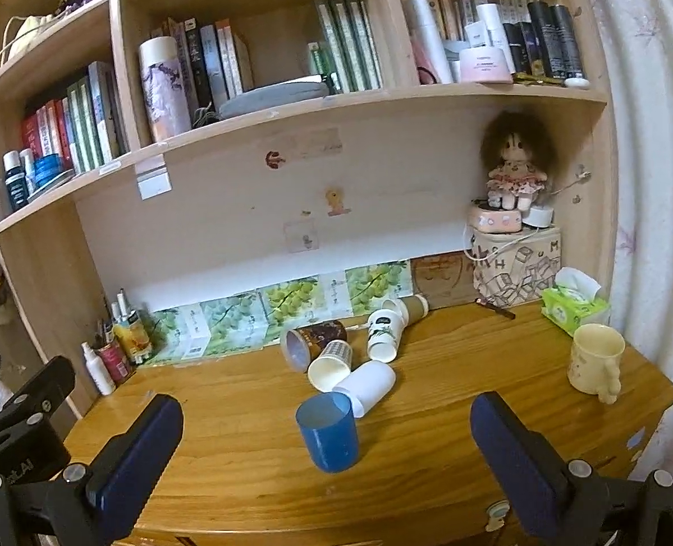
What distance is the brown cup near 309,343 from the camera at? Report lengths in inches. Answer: Roughly 23.7 inches.
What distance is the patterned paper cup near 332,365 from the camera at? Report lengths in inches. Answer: Roughly 21.6 inches.
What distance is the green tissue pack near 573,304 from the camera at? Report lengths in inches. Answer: Roughly 21.0 inches.
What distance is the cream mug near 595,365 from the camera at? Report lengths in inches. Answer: Roughly 15.0 inches.
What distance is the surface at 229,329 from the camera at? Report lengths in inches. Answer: Roughly 32.3 inches.
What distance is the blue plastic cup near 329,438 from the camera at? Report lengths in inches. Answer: Roughly 14.5 inches.
